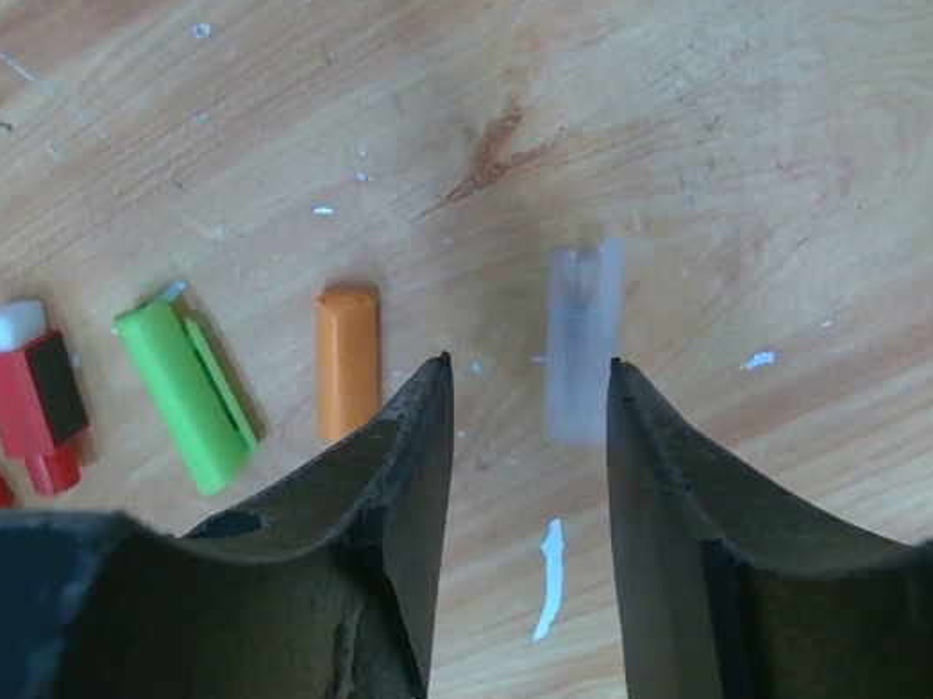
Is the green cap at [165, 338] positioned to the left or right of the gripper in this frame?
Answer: left
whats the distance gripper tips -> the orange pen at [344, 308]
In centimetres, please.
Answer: 4.0
